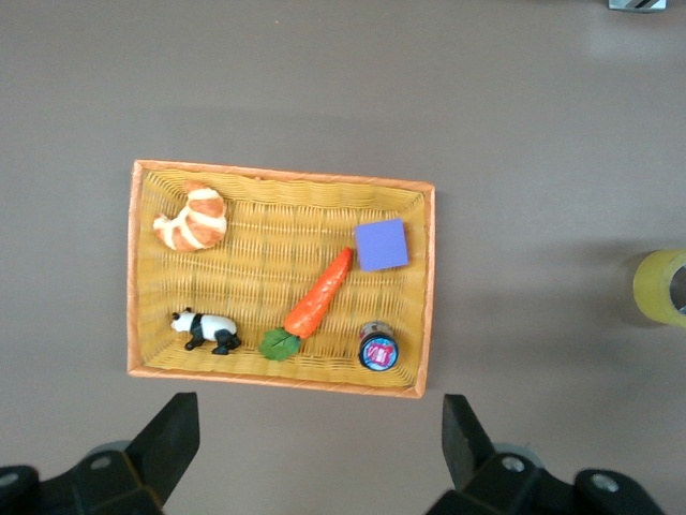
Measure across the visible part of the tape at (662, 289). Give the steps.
Physical size ~ 10.2 cm
Edge pixels: (659, 250), (659, 322)
Size in the image = 322 - 250 = 72 px
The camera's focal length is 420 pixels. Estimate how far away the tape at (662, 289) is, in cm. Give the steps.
Distance = focal length * physical size / size in the image = 420 * 10.2 / 72 = 59.5 cm
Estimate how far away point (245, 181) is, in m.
0.552
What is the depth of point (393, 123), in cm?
59.9
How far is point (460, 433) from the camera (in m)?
0.125
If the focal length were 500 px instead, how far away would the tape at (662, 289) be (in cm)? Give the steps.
Distance = focal length * physical size / size in the image = 500 * 10.2 / 72 = 70.8 cm
